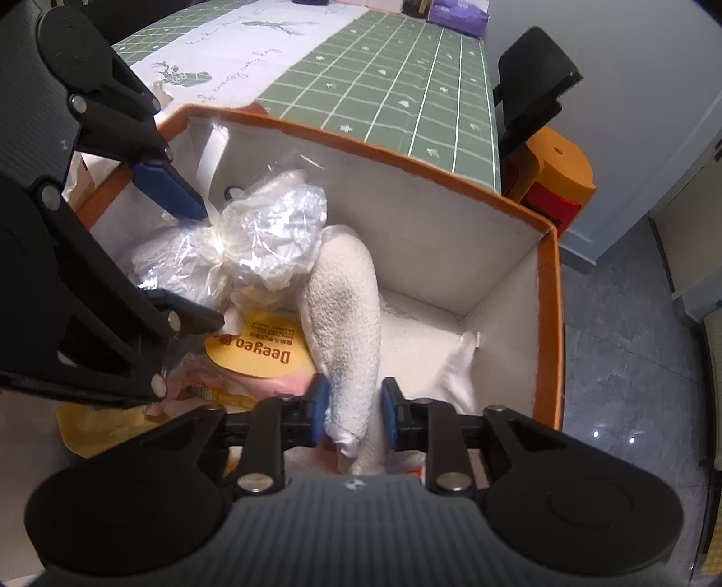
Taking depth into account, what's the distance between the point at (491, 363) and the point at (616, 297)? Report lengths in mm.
1657 mm

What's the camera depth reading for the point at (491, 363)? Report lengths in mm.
177 mm

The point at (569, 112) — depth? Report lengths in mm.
777 mm

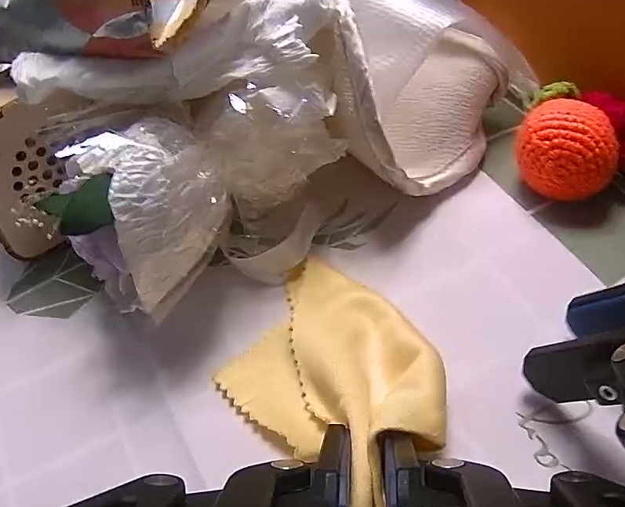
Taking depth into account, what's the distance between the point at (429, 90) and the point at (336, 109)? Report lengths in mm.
56 mm

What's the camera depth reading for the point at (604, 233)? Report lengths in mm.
213 mm

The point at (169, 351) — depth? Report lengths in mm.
197 mm

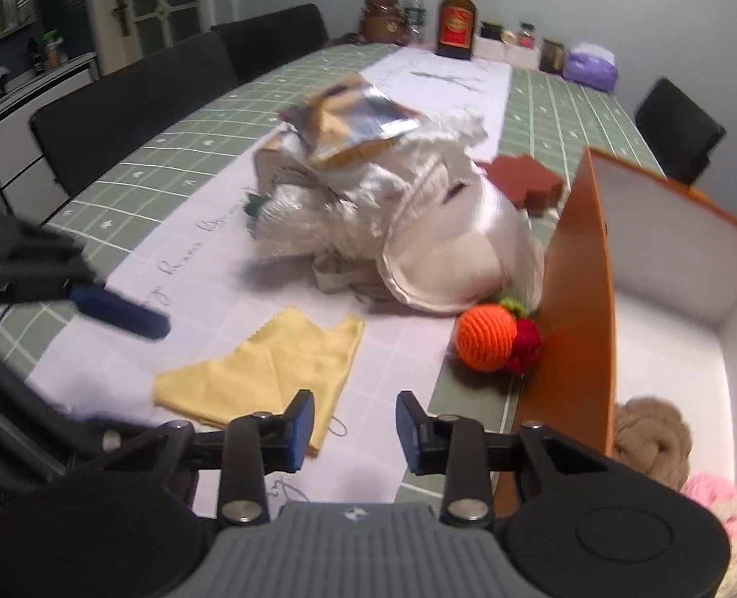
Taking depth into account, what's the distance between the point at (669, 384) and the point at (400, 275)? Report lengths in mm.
234 mm

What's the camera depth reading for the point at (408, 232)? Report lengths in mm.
256 mm

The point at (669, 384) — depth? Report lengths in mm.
232 mm

